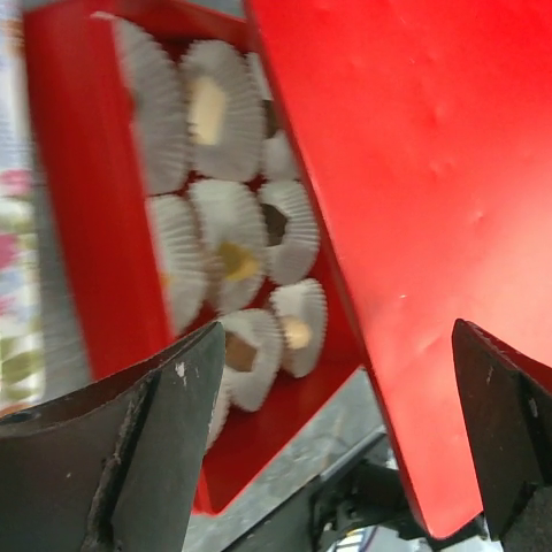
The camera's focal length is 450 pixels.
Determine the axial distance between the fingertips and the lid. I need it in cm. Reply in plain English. The remaining forward travel before the fingers are even with the lid is 6.7cm.
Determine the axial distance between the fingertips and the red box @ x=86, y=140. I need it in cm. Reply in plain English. The remaining forward travel before the fingers are even with the red box @ x=86, y=140 is 8.0cm.
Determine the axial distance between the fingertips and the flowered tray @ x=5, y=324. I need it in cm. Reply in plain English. The remaining forward travel before the fingers are even with the flowered tray is 2.5cm.
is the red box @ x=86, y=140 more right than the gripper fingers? no
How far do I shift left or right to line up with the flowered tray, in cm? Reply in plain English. The TCP must translate sideways to align with the flowered tray, by 14.3cm to the left.
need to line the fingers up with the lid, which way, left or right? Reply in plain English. The lid is positioned to the gripper's right.
